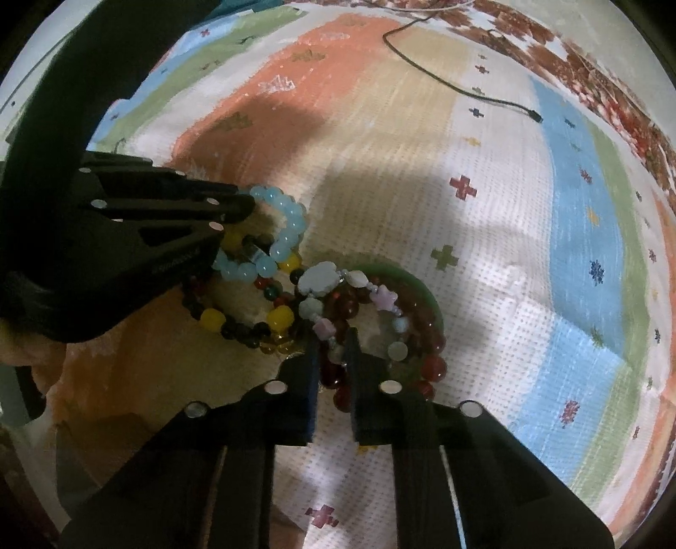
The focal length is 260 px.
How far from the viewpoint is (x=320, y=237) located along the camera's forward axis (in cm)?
15.3

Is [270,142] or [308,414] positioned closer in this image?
[308,414]

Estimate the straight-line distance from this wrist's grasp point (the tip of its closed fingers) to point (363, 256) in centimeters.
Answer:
5.3

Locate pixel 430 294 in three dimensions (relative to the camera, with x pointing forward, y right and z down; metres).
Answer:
(0.135, 0.051, 0.010)

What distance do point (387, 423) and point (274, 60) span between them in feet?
1.107

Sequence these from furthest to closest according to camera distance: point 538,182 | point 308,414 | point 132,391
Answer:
point 538,182, point 132,391, point 308,414

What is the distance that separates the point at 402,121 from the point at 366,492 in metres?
0.257

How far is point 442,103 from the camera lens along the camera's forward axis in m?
0.187

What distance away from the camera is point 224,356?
0.132 metres

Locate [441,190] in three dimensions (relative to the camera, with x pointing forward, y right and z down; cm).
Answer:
(15.5, 6.9, -5.7)

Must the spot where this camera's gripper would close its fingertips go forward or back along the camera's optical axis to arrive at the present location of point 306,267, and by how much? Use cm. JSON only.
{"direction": "forward", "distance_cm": 1.9}

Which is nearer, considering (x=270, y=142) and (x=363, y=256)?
(x=363, y=256)

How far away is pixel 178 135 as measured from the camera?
179mm

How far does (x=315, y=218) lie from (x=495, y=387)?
0.148 meters

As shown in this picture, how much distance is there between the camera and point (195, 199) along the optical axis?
116 millimetres

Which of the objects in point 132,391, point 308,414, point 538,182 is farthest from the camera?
point 538,182

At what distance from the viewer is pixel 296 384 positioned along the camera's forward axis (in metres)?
0.079

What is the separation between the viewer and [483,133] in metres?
0.175

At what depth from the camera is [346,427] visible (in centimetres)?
12.0

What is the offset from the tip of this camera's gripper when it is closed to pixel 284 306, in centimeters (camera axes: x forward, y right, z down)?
(0.3, -2.8, -2.1)

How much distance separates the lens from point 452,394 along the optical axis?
0.397 feet

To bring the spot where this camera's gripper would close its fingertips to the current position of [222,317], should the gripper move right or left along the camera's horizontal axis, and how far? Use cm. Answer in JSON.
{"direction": "left", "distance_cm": 6.3}

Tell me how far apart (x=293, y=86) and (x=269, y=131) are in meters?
0.071

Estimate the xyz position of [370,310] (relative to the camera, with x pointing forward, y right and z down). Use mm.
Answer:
(139, 18, 18)

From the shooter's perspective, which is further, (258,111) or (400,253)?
(258,111)

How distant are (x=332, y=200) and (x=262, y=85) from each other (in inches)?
6.50

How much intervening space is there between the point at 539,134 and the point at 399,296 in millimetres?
247
